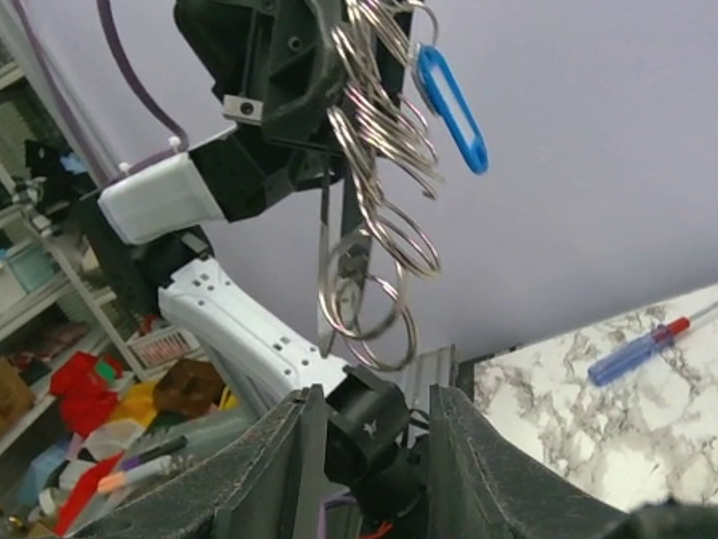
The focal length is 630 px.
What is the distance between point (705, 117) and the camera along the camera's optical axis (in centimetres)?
69.0

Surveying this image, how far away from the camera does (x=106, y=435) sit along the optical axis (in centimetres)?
236.8

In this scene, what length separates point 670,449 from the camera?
1.679 ft

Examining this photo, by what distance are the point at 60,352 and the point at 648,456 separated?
2759mm

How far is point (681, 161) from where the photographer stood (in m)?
0.712

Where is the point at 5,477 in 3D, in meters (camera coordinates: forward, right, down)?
(2.276, -1.273, 0.749)

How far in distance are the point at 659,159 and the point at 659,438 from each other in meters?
0.344

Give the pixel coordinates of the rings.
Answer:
(390, 135)

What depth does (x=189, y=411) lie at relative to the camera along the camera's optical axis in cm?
248.0

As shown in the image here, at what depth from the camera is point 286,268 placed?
84.9cm

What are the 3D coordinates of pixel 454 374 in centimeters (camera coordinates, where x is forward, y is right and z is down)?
(81.1, 12.5, 13.8)

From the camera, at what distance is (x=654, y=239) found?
0.751 metres

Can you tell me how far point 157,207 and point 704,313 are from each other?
1.823 ft

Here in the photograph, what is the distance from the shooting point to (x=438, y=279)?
0.822 metres

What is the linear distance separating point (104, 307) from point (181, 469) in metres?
1.959

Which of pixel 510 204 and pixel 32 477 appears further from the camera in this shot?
pixel 32 477

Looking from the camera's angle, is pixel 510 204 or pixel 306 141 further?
pixel 510 204

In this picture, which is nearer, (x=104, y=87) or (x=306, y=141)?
(x=306, y=141)
